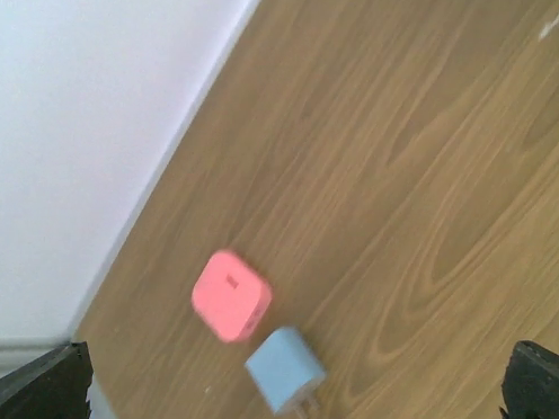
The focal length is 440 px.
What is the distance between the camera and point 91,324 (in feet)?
1.586

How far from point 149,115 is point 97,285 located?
0.204 m

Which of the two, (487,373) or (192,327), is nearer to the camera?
(487,373)

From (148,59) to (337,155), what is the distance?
21.3cm

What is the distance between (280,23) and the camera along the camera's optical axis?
40.9 cm

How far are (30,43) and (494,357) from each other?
1.311 feet

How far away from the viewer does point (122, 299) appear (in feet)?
1.512

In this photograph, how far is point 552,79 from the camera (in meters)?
0.261

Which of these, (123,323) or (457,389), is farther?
(123,323)

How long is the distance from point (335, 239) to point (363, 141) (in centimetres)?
7.6

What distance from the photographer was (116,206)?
48.6 centimetres

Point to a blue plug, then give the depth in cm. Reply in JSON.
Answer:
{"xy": [284, 371], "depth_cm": 29.7}

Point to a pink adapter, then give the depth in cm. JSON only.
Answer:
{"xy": [231, 295], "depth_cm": 35.3}

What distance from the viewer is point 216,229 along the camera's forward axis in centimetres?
40.1

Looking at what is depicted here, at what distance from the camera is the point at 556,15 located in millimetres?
267

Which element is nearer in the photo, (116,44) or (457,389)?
(457,389)

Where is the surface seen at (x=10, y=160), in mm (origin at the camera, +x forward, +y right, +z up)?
(389, -234, 43)

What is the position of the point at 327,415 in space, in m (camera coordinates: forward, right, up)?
(0.301, 0.033, -0.142)

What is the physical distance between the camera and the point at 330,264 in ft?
1.063
